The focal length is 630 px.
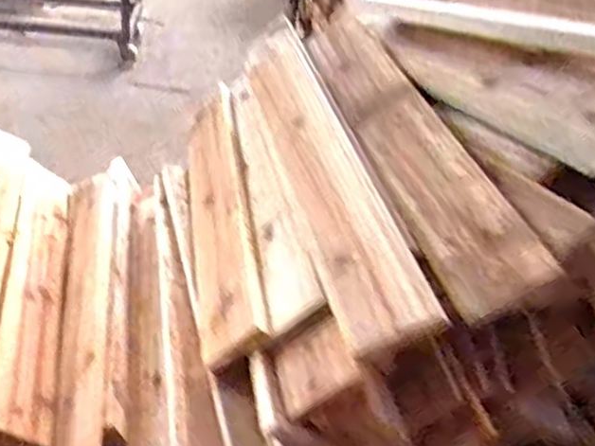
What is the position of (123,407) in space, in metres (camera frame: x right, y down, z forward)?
(-0.197, 0.209, 0.670)

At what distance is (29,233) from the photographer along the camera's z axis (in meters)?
0.860

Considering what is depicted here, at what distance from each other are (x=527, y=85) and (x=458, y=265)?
0.698 feet

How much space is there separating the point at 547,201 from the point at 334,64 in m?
0.351

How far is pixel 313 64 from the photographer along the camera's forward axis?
2.863 feet

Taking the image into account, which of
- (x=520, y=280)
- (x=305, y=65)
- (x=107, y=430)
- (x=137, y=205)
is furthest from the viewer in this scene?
(x=137, y=205)

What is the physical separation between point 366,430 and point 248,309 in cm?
16.6

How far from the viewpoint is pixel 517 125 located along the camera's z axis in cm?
68.2

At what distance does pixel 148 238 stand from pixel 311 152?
1.038ft

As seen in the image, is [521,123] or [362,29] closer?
[521,123]

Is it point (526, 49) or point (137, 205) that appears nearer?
point (526, 49)

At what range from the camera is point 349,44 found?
875 mm

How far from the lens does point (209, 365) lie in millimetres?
642

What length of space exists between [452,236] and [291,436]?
23.8 centimetres

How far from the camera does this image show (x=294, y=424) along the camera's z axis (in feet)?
1.887

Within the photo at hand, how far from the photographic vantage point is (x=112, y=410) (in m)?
0.656

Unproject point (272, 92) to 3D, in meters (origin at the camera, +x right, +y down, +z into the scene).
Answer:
(-0.038, -0.166, 0.849)

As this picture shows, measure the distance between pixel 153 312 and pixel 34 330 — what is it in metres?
0.153

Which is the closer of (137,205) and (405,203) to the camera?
(405,203)

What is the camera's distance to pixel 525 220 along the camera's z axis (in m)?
0.601

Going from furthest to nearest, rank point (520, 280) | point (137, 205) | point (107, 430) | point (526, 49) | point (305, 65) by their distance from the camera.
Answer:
1. point (137, 205)
2. point (305, 65)
3. point (526, 49)
4. point (107, 430)
5. point (520, 280)

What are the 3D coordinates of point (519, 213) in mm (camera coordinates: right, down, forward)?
(191, -4, 607)

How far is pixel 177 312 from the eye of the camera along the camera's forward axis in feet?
2.426
